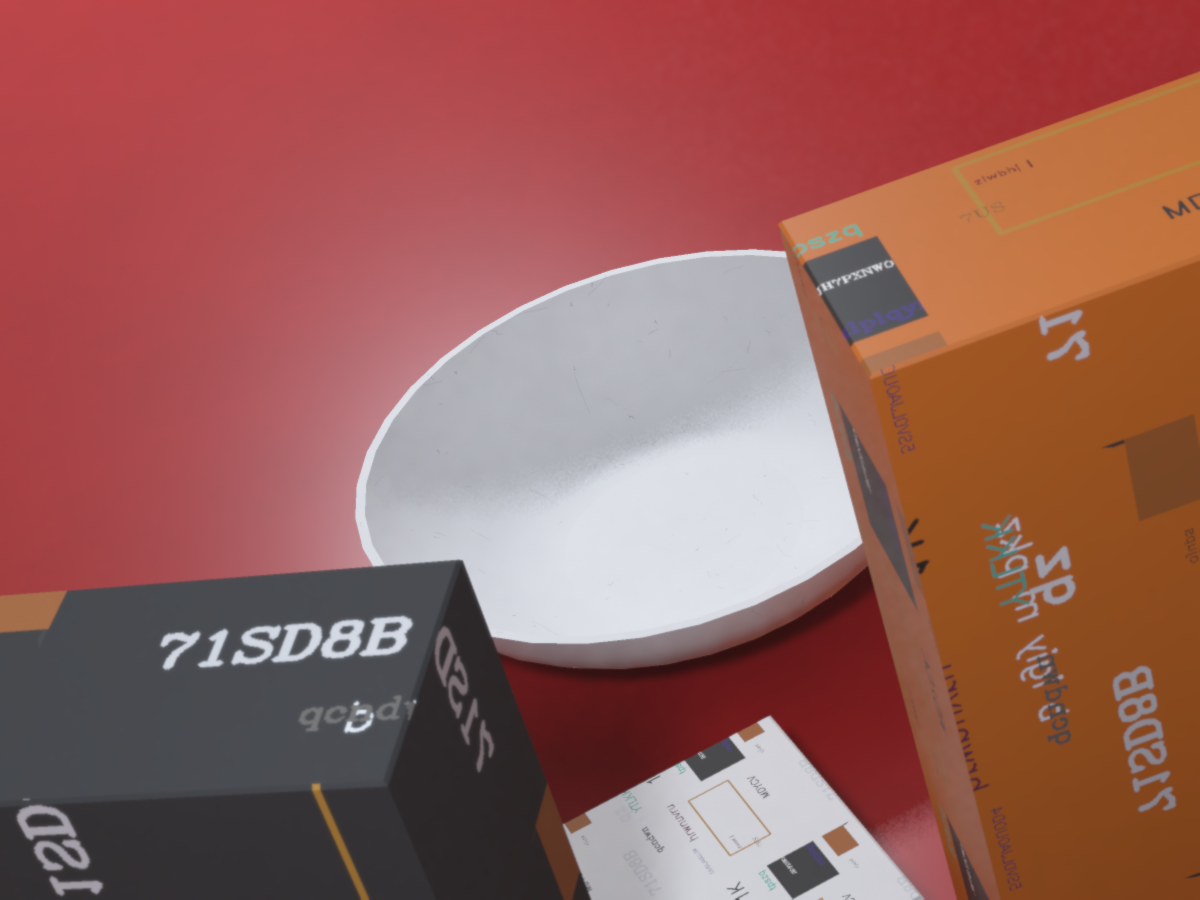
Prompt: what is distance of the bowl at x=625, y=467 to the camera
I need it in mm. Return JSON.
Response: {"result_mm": 889}

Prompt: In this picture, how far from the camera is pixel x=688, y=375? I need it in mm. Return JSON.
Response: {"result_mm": 902}

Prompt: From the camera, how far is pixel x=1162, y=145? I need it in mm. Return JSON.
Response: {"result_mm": 567}

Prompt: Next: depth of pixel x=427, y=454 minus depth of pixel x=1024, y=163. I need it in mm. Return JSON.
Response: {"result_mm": 303}

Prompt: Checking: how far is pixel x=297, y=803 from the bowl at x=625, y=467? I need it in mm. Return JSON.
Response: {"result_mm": 400}

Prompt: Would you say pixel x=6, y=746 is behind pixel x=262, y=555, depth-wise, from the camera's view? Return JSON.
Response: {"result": false}

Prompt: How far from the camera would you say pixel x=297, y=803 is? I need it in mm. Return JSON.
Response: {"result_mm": 498}

